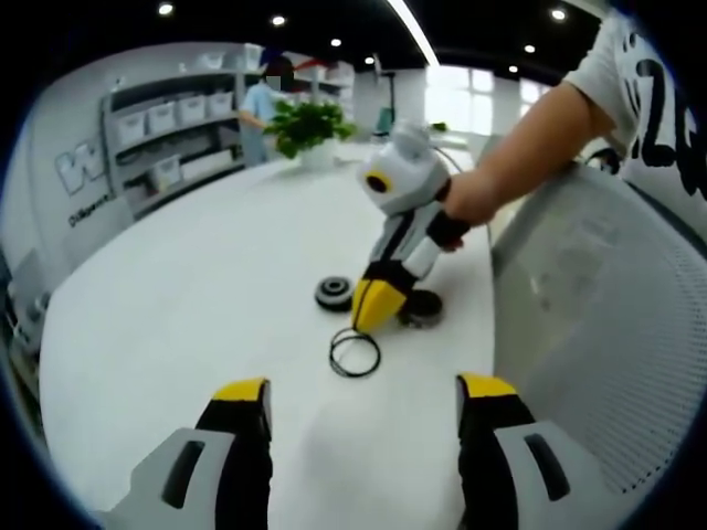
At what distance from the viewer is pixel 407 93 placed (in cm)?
387.6

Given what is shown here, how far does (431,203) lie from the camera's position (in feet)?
0.665

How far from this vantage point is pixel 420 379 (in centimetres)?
17.2

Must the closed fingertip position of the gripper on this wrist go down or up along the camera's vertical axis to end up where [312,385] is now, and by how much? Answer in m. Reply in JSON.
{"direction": "down", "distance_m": 0.034}

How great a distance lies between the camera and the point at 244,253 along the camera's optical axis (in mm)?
349

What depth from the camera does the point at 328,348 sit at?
202 millimetres

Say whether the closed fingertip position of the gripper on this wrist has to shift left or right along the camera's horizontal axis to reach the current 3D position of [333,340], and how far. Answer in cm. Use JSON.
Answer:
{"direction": "left", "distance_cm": 2.8}

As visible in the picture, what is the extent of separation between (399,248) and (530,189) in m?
0.181

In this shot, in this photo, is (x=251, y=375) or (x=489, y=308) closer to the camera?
(x=251, y=375)

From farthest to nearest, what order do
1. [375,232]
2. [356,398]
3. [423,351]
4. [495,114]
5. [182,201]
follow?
[495,114] > [182,201] > [375,232] > [423,351] > [356,398]

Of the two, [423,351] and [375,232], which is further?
[375,232]

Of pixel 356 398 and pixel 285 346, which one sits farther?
pixel 285 346

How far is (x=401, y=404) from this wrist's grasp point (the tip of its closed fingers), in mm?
64

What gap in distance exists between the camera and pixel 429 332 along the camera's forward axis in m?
0.212

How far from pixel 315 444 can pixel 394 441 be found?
55 millimetres

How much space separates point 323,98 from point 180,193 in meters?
2.805

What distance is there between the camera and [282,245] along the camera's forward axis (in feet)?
1.185

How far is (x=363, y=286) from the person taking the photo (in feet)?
0.718

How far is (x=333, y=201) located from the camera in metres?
0.525

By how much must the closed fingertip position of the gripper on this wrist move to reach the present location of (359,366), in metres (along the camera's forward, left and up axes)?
(0.070, 0.004, -0.021)

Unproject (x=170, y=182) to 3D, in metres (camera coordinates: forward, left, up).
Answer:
(1.587, 1.815, 0.851)

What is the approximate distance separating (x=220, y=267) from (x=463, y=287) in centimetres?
34.6

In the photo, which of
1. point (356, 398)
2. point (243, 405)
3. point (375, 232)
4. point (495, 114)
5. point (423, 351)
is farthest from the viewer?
point (495, 114)

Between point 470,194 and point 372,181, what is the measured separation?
0.324ft

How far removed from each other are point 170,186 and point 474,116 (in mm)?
5133

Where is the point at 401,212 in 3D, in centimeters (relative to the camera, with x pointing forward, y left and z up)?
(23.9, -4.3, 6.2)

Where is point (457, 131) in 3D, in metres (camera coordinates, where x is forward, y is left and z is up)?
(3.889, -1.997, 2.850)
